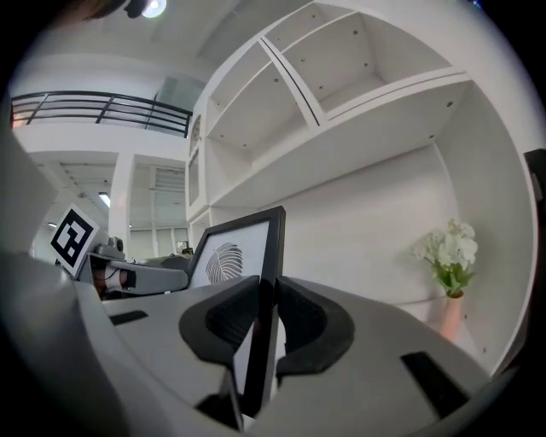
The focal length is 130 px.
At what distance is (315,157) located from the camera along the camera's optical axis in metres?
0.25

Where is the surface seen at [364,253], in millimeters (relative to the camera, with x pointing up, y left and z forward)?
(-119, -285, 332)

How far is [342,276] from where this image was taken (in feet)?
1.22

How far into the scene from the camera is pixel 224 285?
8.4 centimetres

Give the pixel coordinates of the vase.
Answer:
(450, 317)

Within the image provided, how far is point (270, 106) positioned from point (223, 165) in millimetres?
309

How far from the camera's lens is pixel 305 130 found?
44.6cm

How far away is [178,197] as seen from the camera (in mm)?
3050

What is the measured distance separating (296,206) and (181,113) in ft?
9.87

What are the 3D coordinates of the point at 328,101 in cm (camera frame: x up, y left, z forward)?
(43.1, -22.0, 36.9)

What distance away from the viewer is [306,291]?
77 mm

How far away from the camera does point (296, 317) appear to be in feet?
0.25

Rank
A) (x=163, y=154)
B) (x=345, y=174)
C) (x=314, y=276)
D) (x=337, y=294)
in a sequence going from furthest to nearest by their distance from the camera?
(x=163, y=154) → (x=314, y=276) → (x=345, y=174) → (x=337, y=294)

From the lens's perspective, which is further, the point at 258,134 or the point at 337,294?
the point at 258,134

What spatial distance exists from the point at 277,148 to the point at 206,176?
33.1 centimetres

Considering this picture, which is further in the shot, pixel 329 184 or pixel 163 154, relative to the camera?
pixel 163 154

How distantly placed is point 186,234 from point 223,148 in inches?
186.12

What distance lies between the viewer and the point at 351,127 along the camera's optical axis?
0.16m
